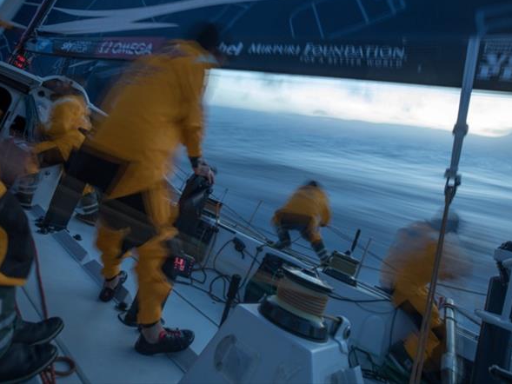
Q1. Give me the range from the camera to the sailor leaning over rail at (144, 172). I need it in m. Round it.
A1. 1.85 m

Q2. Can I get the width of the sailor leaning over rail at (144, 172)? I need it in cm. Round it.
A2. 59 cm

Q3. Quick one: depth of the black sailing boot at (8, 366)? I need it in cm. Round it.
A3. 137 cm

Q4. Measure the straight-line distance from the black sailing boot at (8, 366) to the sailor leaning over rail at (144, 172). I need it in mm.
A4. 805 mm

